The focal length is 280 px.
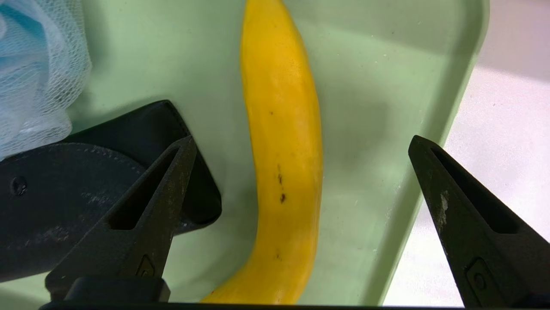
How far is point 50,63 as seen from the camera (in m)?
0.117

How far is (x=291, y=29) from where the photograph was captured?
12.7 cm

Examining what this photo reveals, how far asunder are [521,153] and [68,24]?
0.784 ft

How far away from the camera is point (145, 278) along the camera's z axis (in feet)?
0.187

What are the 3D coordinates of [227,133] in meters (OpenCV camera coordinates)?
(-0.029, -0.014, 0.164)

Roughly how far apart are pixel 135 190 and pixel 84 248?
0.022 m

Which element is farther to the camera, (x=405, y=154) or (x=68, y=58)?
(x=405, y=154)

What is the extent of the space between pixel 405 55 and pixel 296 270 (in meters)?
0.126

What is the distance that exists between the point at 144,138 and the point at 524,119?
0.204 metres

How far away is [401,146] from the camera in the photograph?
6.20 inches

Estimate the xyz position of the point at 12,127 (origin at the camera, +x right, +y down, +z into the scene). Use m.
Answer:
(-0.112, -0.012, 0.117)

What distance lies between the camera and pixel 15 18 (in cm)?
10.8

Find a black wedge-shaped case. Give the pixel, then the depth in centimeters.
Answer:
[64, 189], 13.8 centimeters

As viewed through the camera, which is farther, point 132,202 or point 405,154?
point 405,154

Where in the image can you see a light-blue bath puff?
(34, 72)

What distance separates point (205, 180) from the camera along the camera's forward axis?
0.158m

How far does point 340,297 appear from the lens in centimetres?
17.8

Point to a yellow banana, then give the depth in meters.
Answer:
[282, 150], 0.128 meters

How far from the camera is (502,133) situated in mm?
153

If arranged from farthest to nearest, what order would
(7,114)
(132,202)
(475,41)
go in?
(475,41) → (7,114) → (132,202)

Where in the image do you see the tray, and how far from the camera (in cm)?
(387, 86), 15.2 cm
